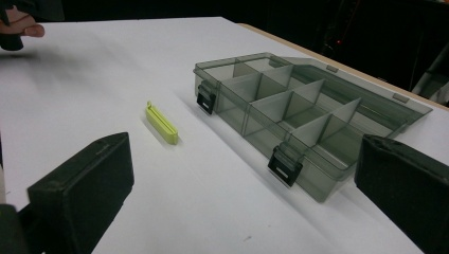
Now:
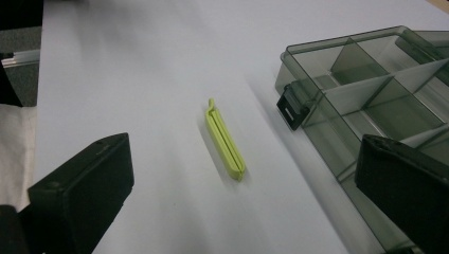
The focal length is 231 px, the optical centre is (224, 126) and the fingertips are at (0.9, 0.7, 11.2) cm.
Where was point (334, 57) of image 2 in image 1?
[231, 71]
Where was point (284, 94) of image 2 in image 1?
[199, 92]
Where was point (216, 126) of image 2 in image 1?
[154, 114]
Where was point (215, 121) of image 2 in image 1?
[153, 111]
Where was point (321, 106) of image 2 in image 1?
[222, 91]
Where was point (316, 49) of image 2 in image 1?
[216, 66]
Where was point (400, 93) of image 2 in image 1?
[277, 89]
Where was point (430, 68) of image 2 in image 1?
[285, 70]
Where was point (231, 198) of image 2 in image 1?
[170, 154]
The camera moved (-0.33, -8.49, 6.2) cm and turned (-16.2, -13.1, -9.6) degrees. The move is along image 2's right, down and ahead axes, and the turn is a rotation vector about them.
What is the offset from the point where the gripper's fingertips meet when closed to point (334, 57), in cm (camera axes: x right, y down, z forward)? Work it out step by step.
Same point in image 1: (231, 71)
Lens distortion: small
Corrected for the turn = (231, 71) rotated by (16.2, 13.1, 9.6) degrees = (306, -2)
Parallax in y = -2 - 57 = -59 px
Pixels from centre = -2 - 126 = -128 px
Depth = (focal length * move down - pixels from centre * move ahead) / parallax = (231 * (-8.49) - (-128) * 6.2) / (-59) = (-1961.19 - (-793.6)) / (-59) = -1167.59 / (-59) = 19.8 cm
Right of the camera = (x - centre x) * depth / focal length = (334 - 224) * 19.8 / 231 = 9.4 cm
Down from the camera = (y - centre y) * depth / focal length = (57 - 126) * 19.8 / 231 = -5.9 cm
From the fingertips = (right, down, depth) - fingertips = (9.4, -5.9, 19.8) - (0.9, 0.7, 11.2) = (8.5, -6.6, 8.6) cm
Between the fingers? no
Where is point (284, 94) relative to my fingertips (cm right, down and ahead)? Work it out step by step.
Same point in image 1: (199, 92)
Lens distortion: small
Corrected for the turn = (199, 92) rotated by (16.2, 13.1, 9.6) degrees = (265, 21)
Parallax in y = 21 - 94 = -73 px
Pixels from centre = 21 - 126 = -105 px
Depth = (focal length * move down - pixels from centre * move ahead) / parallax = (231 * (-8.49) - (-105) * 6.2) / (-73) = (-1961.19 - (-651)) / (-73) = -1310.19 / (-73) = 17.9 cm
Right of the camera = (x - centre x) * depth / focal length = (284 - 224) * 17.9 / 231 = 4.6 cm
Down from the camera = (y - centre y) * depth / focal length = (94 - 126) * 17.9 / 231 = -2.5 cm
From the fingertips = (right, down, depth) - fingertips = (4.6, -2.5, 17.9) - (0.9, 0.7, 11.2) = (3.7, -3.2, 6.7) cm
Between the fingers? no
